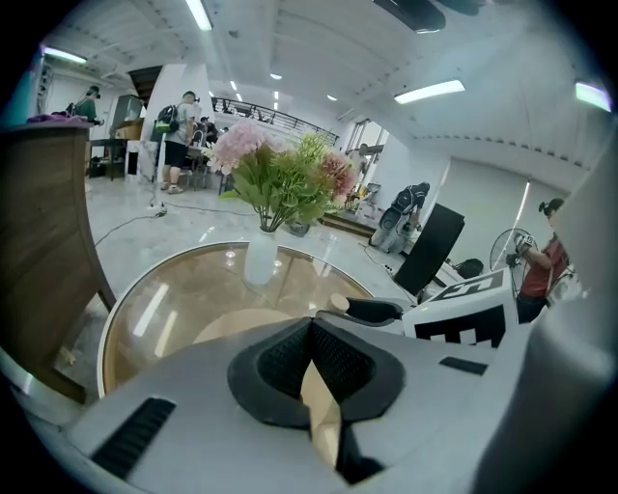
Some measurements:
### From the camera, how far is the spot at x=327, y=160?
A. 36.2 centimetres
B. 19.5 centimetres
B

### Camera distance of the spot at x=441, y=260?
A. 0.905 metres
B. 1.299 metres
B

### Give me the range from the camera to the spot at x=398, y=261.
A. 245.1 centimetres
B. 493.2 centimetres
A

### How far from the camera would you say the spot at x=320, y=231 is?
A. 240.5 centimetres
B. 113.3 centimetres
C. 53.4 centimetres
A

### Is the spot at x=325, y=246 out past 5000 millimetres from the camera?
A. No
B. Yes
A

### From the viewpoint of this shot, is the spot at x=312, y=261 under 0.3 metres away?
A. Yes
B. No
B

